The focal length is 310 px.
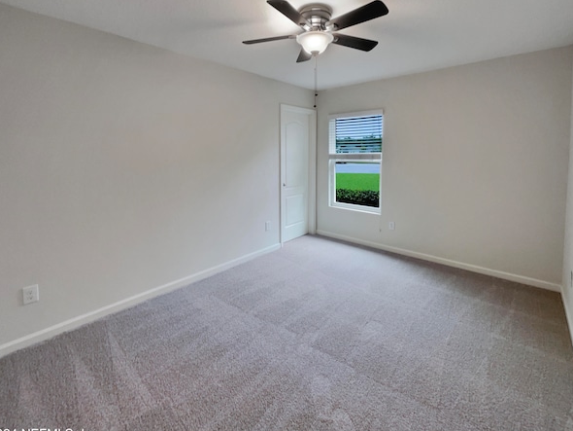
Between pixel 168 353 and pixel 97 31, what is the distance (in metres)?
2.60

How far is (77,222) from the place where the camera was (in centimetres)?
255

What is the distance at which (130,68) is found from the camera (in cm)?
279

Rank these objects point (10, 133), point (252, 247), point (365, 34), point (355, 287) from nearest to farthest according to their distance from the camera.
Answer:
point (10, 133)
point (365, 34)
point (355, 287)
point (252, 247)

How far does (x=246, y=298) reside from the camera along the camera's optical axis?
3068mm

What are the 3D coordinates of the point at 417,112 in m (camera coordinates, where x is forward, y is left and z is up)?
(3.95, -1.65, 1.30)

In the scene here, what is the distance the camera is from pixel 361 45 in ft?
7.49

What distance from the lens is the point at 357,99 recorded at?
14.8 ft

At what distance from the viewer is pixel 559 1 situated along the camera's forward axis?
6.85 ft

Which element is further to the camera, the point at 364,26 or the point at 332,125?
the point at 332,125

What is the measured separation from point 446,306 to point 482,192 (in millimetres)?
1486

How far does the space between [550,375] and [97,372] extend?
2.94m

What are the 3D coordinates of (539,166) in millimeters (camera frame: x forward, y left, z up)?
(3120, -2546, 486)

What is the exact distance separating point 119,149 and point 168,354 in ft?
5.87

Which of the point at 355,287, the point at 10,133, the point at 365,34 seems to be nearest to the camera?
the point at 10,133

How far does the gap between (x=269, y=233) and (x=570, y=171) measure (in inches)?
131

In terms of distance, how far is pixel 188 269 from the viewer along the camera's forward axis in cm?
345

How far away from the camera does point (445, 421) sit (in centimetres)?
163

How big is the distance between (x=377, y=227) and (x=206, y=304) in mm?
2745

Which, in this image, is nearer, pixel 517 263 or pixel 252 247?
pixel 517 263

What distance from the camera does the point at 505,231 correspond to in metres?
3.41

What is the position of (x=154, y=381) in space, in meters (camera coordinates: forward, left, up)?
(1.94, 0.83, -1.05)

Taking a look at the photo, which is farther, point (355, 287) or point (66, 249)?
point (355, 287)
